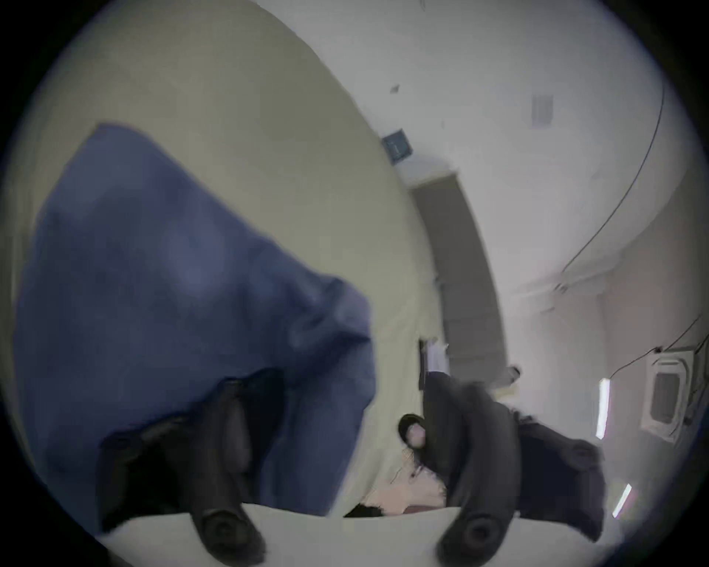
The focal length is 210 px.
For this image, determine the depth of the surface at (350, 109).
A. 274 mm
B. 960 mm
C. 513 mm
C.
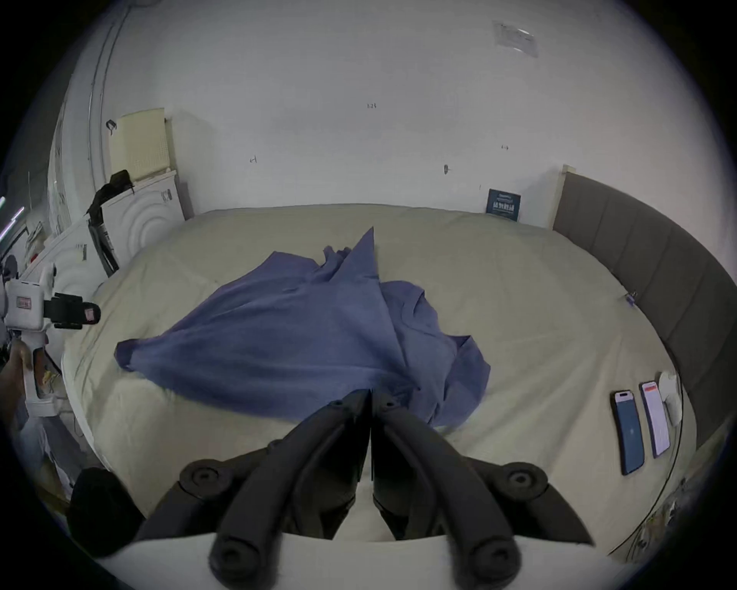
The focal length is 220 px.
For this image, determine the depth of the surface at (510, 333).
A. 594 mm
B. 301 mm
B.
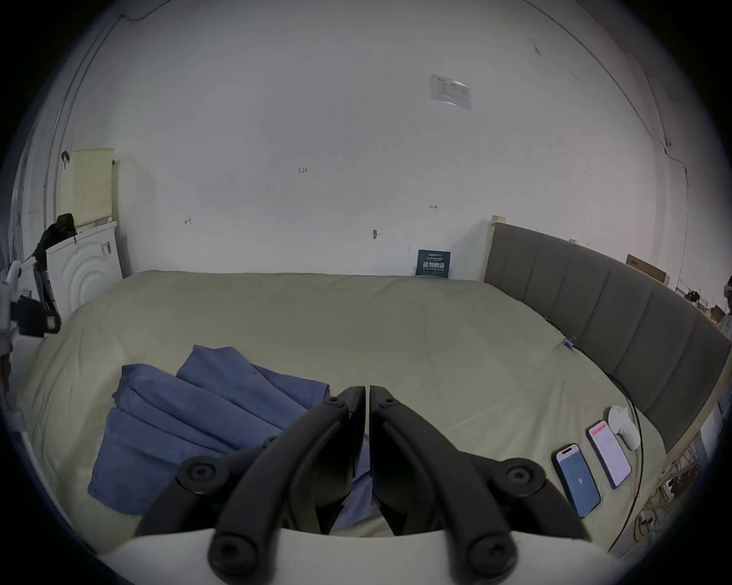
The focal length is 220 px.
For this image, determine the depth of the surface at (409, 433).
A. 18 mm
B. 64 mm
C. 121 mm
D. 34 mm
B.
